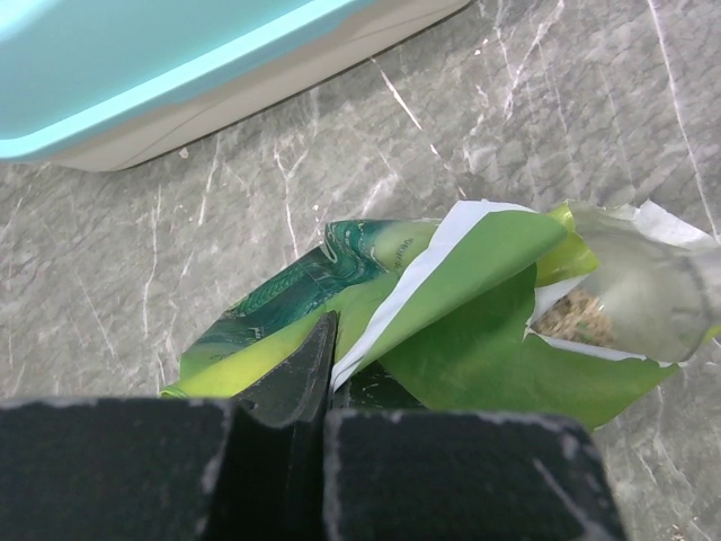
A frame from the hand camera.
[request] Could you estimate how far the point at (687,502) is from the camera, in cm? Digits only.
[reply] 26.7
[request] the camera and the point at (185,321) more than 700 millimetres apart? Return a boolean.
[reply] False
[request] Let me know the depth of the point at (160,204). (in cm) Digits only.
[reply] 38.3
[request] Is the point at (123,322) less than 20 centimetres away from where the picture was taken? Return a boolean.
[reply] False
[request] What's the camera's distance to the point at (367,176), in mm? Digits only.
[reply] 345
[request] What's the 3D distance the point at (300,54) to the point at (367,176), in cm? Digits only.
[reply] 9.9
